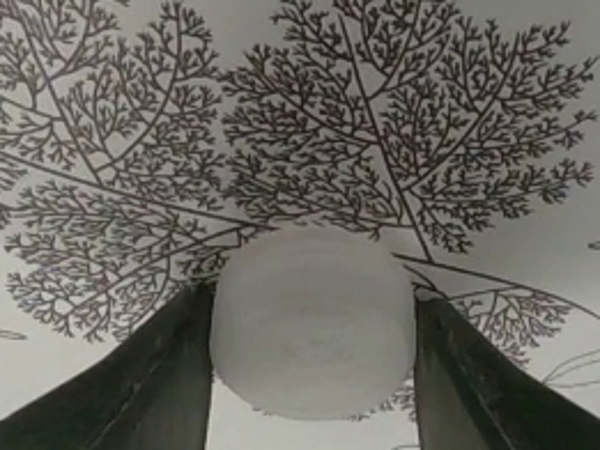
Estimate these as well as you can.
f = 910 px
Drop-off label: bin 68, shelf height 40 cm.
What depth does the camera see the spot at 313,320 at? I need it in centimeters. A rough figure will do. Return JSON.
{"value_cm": 13}
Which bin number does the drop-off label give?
Bin 68
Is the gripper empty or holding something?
Holding something
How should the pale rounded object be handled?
Grip it gently by its sides
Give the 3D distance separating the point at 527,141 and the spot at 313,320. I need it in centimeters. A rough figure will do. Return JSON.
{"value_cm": 4}
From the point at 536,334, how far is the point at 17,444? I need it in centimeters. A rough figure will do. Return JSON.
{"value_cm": 9}
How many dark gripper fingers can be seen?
Two dark gripper fingers can be seen.
